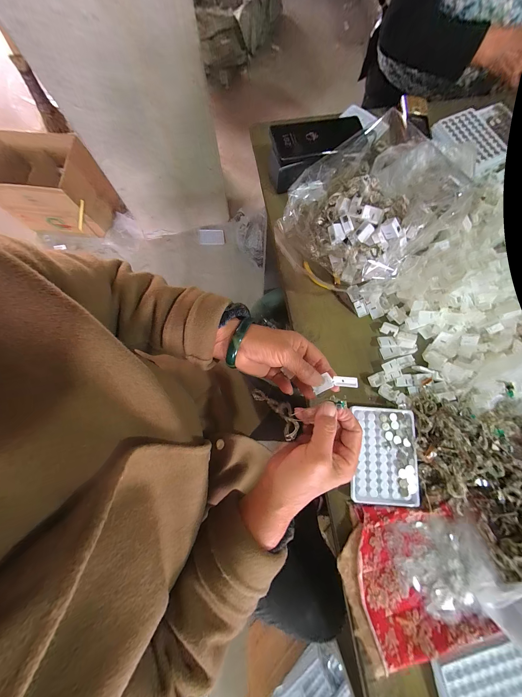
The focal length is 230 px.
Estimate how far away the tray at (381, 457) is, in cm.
33.9
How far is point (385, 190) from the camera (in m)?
0.309
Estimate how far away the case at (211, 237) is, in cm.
124.1
